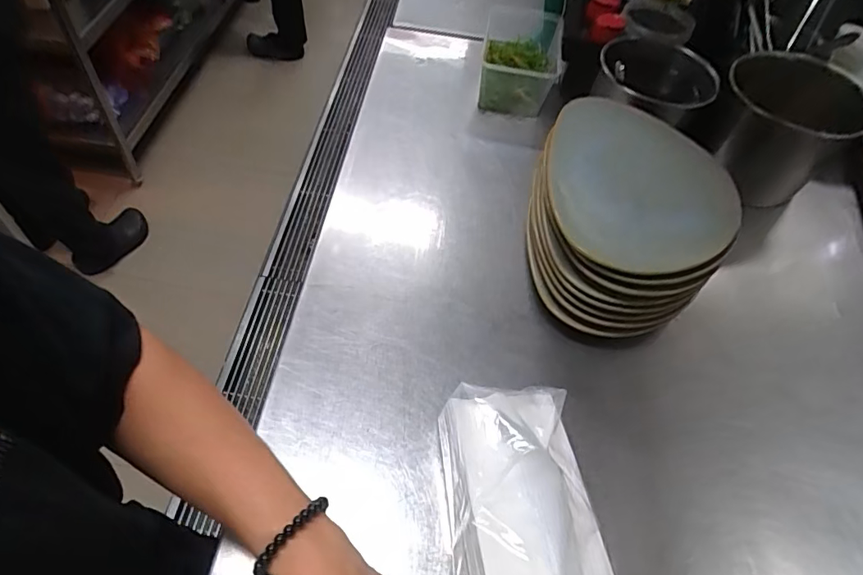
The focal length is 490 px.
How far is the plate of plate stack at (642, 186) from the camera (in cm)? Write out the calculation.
Endpoints: (548, 189), (737, 189)
True size ≈ 20.1 cm
Apparent size = 737 − 548 = 189 px
Depth = focal length × true size ÷ apparent size = 490 × 20.1 ÷ 189 = 52.1 cm
